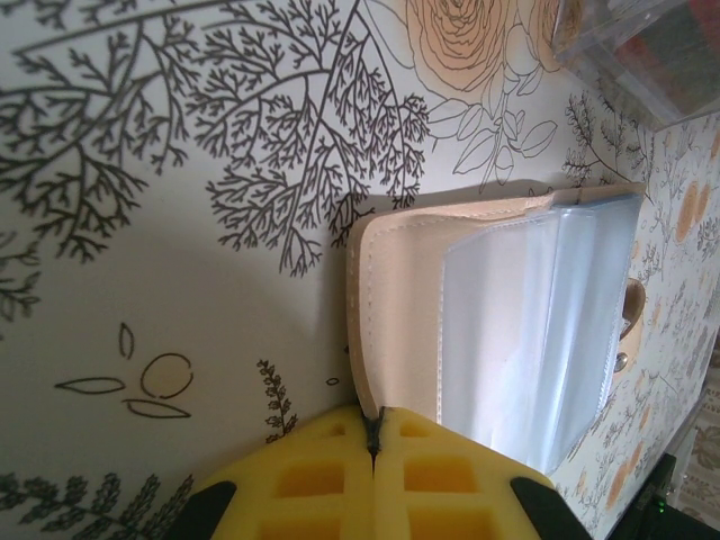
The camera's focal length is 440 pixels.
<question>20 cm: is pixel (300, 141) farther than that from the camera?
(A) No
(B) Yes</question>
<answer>A</answer>
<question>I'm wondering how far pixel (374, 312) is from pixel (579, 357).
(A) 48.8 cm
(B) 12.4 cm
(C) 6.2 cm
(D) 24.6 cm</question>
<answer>B</answer>
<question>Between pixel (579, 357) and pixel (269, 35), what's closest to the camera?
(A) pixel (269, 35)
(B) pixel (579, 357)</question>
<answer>A</answer>
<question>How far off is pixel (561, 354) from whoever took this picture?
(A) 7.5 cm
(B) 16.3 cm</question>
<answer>B</answer>
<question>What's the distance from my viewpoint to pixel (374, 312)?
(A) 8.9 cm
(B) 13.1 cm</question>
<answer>A</answer>
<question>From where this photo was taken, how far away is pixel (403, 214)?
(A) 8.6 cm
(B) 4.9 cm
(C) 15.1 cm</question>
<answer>A</answer>
